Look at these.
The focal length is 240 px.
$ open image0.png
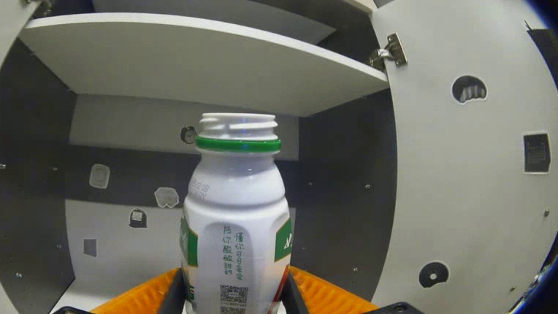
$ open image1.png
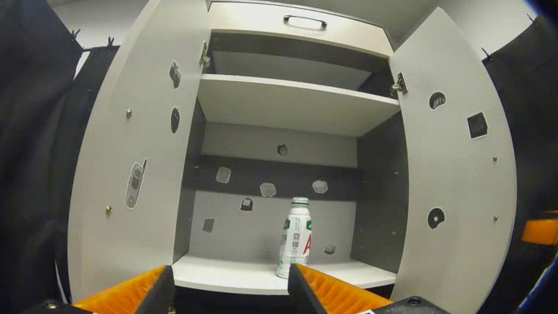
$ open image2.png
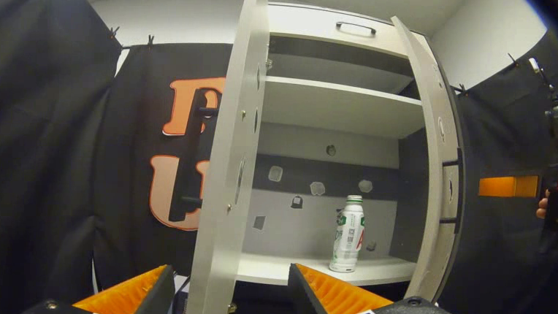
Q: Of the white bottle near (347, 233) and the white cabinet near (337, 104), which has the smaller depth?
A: The white bottle is in front.
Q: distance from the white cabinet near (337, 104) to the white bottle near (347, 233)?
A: Straight line: 0.342 m.
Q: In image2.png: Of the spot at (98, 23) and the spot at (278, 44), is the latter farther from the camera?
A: no
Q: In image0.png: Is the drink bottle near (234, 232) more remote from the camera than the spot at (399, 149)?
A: no
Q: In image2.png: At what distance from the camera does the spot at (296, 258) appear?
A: Estimated at 0.601 m.
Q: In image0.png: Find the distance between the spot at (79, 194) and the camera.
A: Roughly 0.301 m from the viewpoint.
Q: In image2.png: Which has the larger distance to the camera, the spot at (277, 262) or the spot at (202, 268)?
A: The spot at (277, 262), by depth.
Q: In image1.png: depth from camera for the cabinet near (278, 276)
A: Somewhere near 0.458 m.
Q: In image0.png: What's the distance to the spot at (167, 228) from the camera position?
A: 0.380 m.
